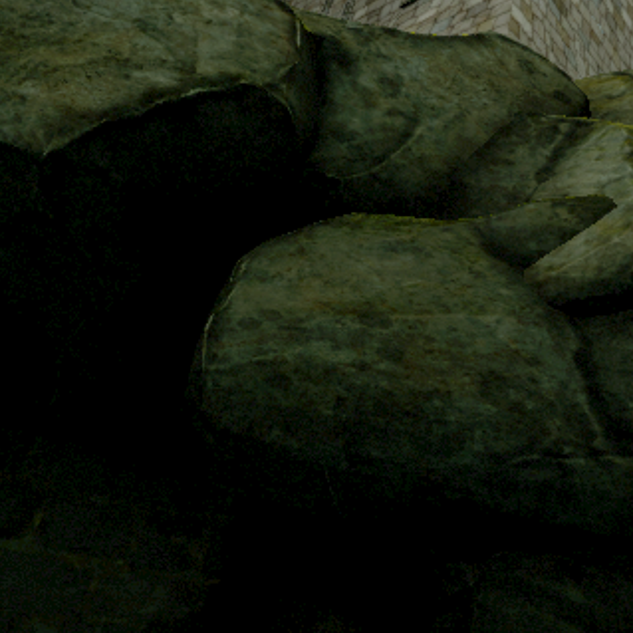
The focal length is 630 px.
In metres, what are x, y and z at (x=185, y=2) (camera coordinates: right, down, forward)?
(-0.84, -2.06, 4.19)

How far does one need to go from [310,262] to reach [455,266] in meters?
0.92

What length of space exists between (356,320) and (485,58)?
8.82 ft

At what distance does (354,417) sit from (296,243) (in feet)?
3.99

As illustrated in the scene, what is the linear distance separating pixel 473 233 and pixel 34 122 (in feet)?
8.78

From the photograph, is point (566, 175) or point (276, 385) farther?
point (566, 175)

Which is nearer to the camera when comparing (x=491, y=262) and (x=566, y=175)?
(x=491, y=262)

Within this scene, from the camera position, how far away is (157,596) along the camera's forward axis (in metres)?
6.50

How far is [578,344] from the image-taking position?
146 inches

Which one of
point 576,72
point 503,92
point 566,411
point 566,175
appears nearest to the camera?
point 566,411

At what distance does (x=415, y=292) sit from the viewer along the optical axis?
3.88m

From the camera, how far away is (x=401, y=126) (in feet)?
15.3

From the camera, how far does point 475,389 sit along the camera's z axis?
362cm

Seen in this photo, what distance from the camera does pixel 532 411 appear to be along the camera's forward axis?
3573 mm

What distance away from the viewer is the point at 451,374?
3.65 meters

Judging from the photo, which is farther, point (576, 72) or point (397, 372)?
point (576, 72)

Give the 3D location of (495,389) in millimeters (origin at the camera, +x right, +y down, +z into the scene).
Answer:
(1038, 423, 3617)

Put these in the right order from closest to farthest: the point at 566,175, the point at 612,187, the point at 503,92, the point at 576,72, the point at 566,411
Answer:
the point at 566,411 < the point at 612,187 < the point at 566,175 < the point at 503,92 < the point at 576,72

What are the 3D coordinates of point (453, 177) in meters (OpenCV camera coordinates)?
(1.04, -1.06, 4.67)

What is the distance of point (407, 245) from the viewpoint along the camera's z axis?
411 cm

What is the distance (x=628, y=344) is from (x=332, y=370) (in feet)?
5.78

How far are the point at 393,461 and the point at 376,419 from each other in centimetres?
27

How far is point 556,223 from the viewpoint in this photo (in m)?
3.96
